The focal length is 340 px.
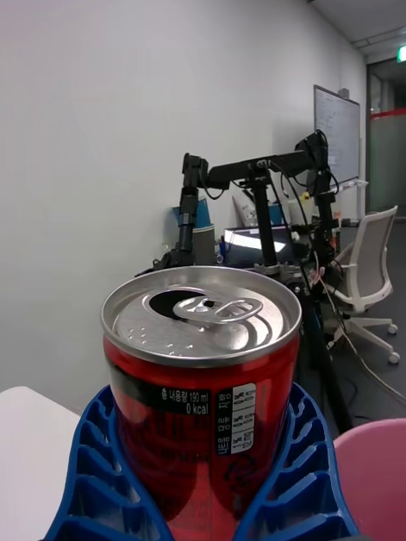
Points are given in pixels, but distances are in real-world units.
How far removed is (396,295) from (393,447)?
10.524 feet

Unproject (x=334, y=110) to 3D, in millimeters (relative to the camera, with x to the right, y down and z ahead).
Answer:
(1302, -1592, 3350)

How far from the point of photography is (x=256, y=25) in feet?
8.647

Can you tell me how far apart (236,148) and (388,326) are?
172.5cm

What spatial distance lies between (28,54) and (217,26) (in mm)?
1462

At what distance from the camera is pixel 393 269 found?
12.166ft

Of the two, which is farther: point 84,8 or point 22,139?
point 84,8

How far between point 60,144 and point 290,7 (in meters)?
2.952

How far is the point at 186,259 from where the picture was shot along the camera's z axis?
73.4 centimetres

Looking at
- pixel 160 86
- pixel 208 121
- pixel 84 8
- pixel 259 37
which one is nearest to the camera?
pixel 84 8

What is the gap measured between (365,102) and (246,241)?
5391mm

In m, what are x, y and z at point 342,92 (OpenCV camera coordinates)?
(1.877, -2.397, 4.525)

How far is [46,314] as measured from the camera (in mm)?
1373

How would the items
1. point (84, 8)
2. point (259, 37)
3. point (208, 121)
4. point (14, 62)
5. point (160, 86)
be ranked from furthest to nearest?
point (259, 37)
point (208, 121)
point (160, 86)
point (84, 8)
point (14, 62)

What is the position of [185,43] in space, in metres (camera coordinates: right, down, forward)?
(-0.102, -1.342, 1.978)

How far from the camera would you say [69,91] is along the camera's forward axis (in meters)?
1.404

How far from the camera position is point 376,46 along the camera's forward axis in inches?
205.34

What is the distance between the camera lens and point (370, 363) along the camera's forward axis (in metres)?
2.105

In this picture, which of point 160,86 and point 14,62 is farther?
point 160,86

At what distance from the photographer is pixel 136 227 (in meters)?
1.745

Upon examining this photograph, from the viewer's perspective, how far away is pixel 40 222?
1.333 m

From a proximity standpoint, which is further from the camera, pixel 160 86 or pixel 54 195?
pixel 160 86

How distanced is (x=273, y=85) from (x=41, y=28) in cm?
214.4
